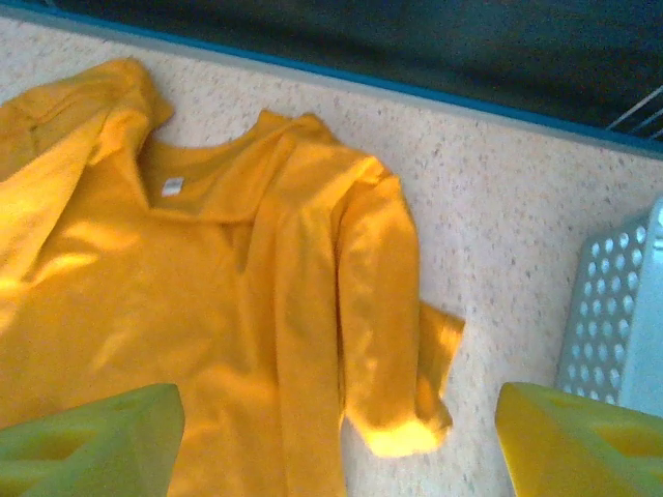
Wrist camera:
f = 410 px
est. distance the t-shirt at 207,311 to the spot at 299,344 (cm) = 7.5
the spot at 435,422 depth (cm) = 25.5
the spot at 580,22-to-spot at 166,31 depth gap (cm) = 10.8
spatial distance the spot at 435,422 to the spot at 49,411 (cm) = 26.7
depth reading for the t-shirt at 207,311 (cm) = 29.2
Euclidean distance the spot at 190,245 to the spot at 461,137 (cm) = 23.1
